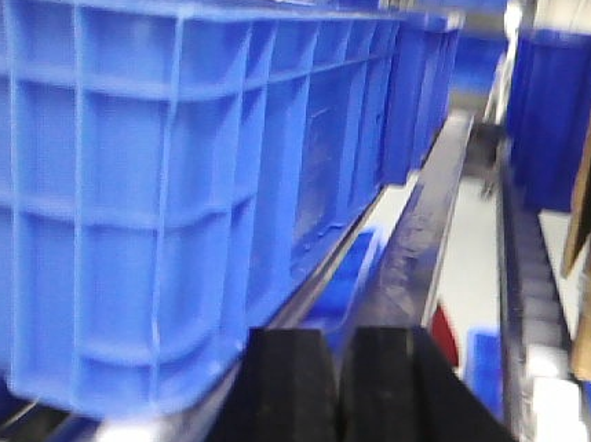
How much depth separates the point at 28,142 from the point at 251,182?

5.8 centimeters.

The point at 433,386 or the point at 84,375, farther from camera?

The point at 84,375.

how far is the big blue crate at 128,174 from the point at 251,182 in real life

7.2 centimeters.

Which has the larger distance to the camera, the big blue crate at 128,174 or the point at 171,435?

The point at 171,435.

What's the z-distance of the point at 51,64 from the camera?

24.2 centimeters.

